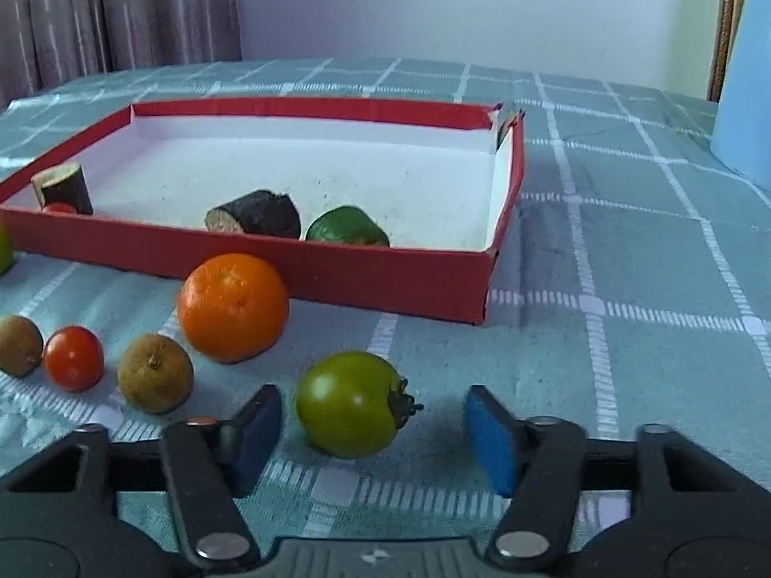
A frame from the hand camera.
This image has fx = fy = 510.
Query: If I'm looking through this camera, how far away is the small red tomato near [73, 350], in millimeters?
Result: Estimated at 173 mm.
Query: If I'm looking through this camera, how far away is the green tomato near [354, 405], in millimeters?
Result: Estimated at 146 mm.
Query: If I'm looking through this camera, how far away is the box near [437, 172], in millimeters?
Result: Estimated at 327 mm.
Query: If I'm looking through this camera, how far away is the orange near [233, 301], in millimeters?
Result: Estimated at 183 mm.
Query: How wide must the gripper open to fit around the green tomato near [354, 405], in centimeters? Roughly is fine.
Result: About 3 cm, judging by the image.
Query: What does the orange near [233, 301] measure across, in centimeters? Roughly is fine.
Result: It measures about 4 cm.
